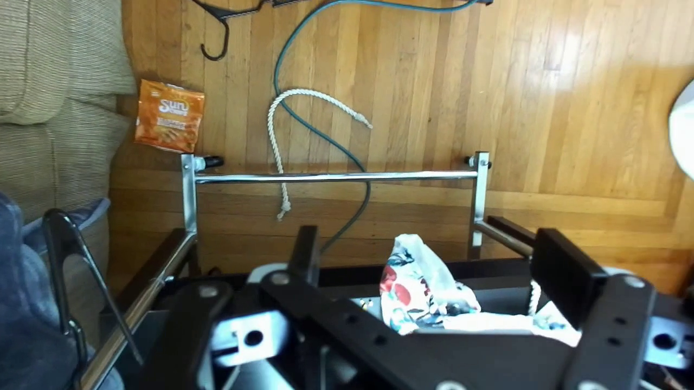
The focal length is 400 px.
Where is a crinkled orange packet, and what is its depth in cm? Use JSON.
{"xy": [172, 106], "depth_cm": 94.0}
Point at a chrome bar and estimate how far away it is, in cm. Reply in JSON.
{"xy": [430, 175], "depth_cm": 101.5}
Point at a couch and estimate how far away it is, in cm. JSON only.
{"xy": [66, 73], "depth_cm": 61.1}
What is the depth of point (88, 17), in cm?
72.2
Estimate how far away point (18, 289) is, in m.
0.356
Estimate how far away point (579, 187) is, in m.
1.194
